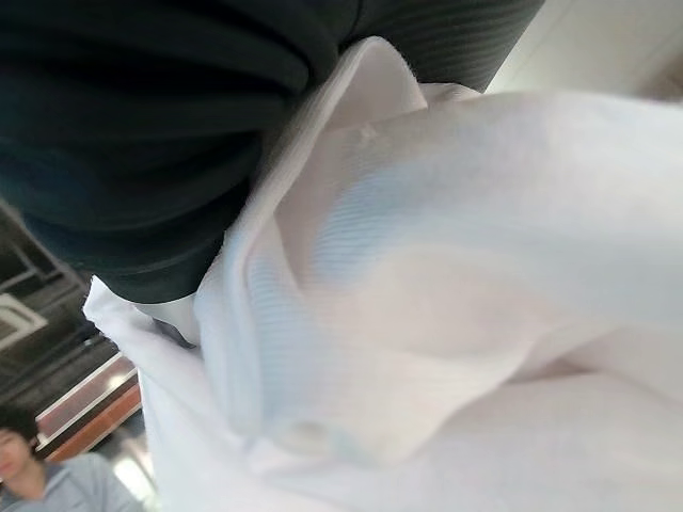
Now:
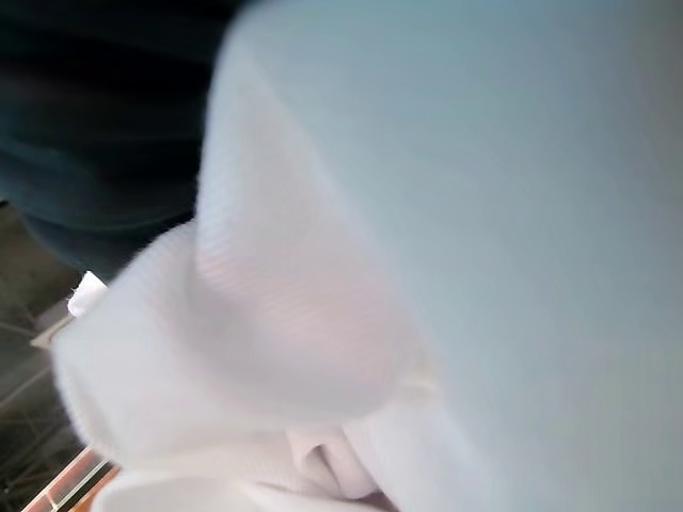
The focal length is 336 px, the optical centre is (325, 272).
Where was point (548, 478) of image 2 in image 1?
out of view
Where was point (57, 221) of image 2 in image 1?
on the gripper
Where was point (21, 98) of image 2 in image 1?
on the gripper
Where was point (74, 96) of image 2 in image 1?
on the gripper
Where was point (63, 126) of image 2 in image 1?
on the gripper
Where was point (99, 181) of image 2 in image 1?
on the gripper
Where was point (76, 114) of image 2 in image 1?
on the gripper
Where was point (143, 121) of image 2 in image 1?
on the gripper
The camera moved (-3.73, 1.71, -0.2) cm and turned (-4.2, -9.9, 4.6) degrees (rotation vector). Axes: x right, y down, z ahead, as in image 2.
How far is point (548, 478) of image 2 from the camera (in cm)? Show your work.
Same point in image 1: out of view, so can't triangulate
Estimated depth ≈ 5.8 cm
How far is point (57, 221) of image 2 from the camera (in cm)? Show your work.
Same point in image 1: it moves with the camera, so can't triangulate
Estimated depth ≈ 6.7 cm
